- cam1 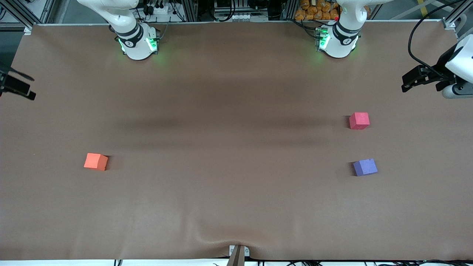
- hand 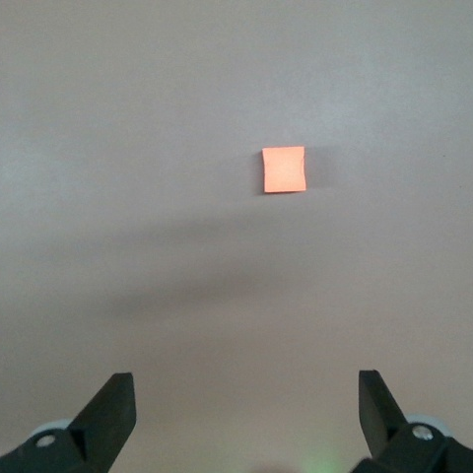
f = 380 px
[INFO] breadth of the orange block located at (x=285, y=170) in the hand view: 5.9 cm
